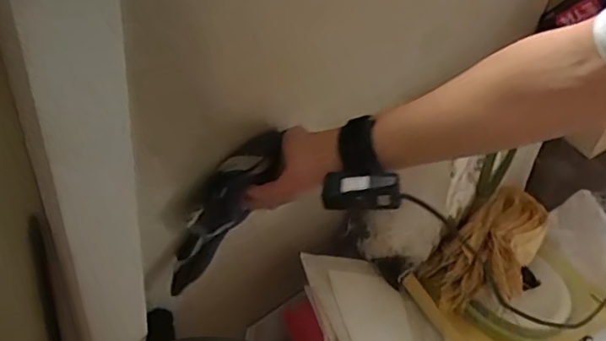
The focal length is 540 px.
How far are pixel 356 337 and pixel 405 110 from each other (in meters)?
0.406

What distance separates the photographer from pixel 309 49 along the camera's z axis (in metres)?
0.799

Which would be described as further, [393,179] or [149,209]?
[149,209]

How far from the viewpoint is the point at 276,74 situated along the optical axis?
2.583ft

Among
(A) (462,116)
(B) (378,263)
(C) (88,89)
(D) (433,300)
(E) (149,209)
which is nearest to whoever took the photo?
(A) (462,116)

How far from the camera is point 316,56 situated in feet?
2.735

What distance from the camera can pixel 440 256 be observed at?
2.758 feet

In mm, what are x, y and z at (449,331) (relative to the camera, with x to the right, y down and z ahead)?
(216, 237, 801)

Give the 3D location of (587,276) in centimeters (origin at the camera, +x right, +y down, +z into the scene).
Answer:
(51.2, 19.0, 97.4)

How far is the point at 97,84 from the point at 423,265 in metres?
0.562

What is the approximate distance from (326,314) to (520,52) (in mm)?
484

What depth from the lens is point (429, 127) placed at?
474 mm

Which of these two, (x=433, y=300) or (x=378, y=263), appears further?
(x=378, y=263)

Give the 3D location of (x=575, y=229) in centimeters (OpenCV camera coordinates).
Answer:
(51.0, 11.0, 101.6)

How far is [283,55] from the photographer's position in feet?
2.528

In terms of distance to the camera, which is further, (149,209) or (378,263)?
(378,263)

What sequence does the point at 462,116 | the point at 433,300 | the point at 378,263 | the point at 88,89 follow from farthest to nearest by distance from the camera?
the point at 378,263
the point at 433,300
the point at 88,89
the point at 462,116

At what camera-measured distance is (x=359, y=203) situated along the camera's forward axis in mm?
495

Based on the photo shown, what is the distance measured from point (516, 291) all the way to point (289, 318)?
360mm

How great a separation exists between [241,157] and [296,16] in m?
0.223

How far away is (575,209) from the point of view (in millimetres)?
1004

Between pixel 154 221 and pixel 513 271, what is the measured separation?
0.511m

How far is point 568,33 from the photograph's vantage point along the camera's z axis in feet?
1.354
